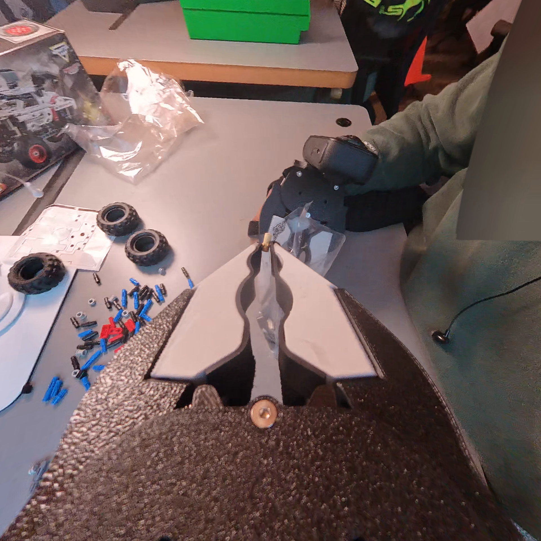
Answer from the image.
**which one closer to camera, the spot at (260, 351) or the spot at (414, 65)? Tell me briefly.**
Going with the spot at (260, 351).

**Give me the range from the camera to the spot at (8, 363). Measure in inches. Round it. Tell me briefly.**
Around 10 in.

**does the spot at (22, 320) sit further than 20 in away from the lens
Return a boolean.**
false

**Where along the depth axis is the spot at (194, 316), counting from the camera in inches? Round it. Tell me briefly.**
Roughly 3 in from the viewpoint.

